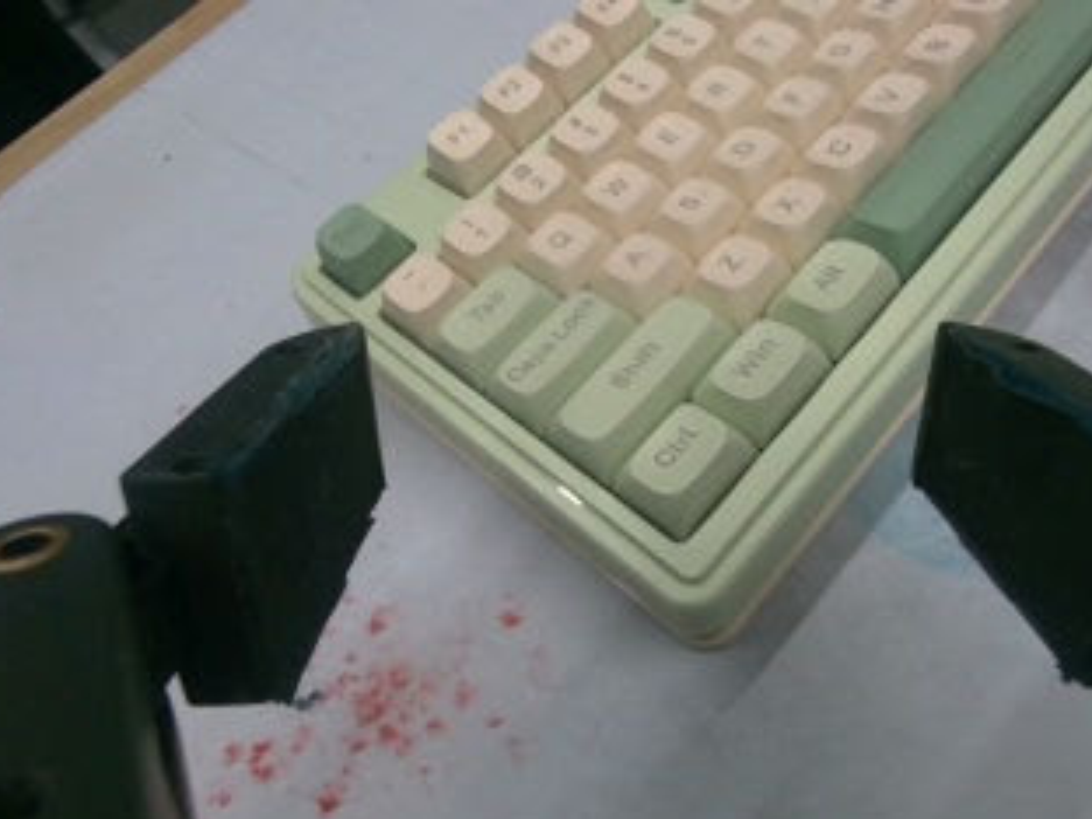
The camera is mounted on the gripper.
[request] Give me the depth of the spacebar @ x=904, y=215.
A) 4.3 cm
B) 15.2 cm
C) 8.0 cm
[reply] B
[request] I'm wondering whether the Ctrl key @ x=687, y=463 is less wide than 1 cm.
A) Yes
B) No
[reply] B
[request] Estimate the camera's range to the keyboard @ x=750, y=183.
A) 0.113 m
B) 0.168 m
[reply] B
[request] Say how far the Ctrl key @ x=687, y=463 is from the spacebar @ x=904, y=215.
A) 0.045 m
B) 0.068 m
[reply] B
